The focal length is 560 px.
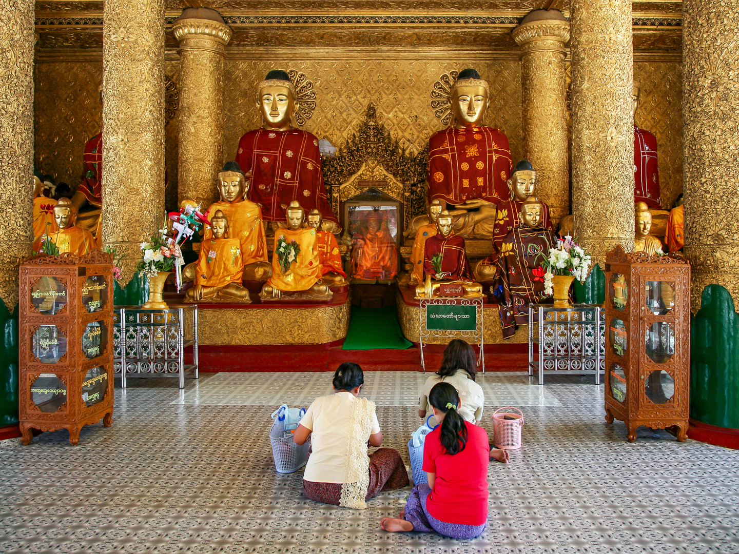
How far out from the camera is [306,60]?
9.80 m

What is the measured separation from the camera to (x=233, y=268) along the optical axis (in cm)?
655

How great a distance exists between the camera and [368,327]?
7214 mm

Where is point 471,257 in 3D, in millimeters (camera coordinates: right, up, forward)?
(1531, 298, 8448)

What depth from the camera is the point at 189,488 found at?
9.30 ft

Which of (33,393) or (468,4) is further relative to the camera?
(468,4)

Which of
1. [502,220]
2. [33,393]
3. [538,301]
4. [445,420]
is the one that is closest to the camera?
[445,420]

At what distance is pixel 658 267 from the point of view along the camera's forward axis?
3.64 metres

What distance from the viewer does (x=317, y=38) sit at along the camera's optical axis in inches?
374

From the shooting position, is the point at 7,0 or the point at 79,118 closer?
the point at 7,0

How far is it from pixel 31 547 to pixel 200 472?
3.03ft

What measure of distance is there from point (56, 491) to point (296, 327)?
343cm

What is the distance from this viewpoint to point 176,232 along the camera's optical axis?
6045 mm

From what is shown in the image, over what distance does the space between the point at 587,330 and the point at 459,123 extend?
5.04 metres

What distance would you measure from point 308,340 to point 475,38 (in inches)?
249

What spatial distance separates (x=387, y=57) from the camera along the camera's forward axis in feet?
32.2

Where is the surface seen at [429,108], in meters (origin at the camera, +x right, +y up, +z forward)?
(1.06, 2.98, 9.89)

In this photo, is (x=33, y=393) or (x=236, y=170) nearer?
(x=33, y=393)

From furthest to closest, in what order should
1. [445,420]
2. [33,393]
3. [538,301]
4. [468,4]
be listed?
[468,4] → [538,301] → [33,393] → [445,420]

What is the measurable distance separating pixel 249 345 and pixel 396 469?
11.7 ft

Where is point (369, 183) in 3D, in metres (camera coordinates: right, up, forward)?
(-0.01, 1.65, 9.79)

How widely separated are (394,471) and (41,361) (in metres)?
2.40

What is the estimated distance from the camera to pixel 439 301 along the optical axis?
5868 mm
